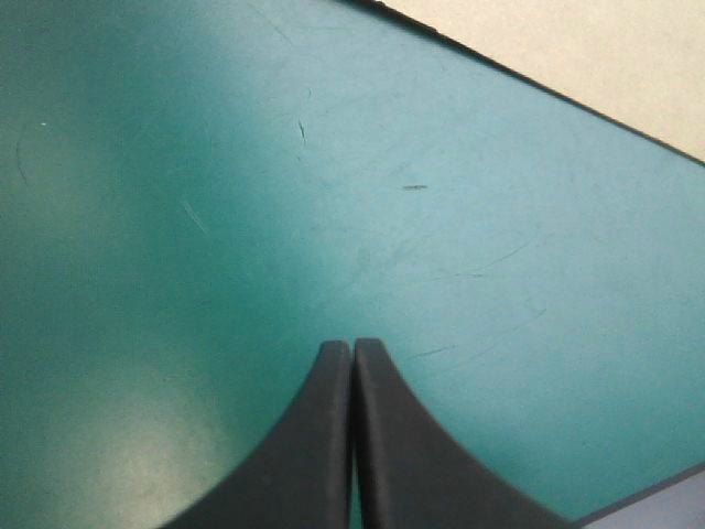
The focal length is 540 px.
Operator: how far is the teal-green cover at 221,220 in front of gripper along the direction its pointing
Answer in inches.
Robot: 4.1 inches.
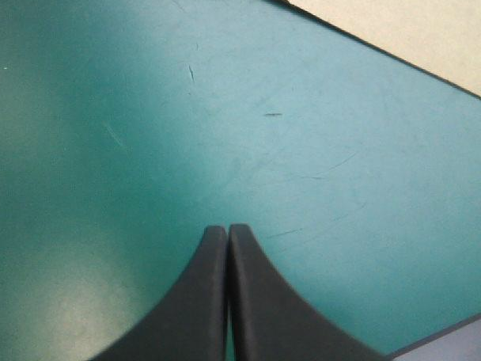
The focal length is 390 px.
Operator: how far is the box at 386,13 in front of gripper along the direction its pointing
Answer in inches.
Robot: 5.4 inches.
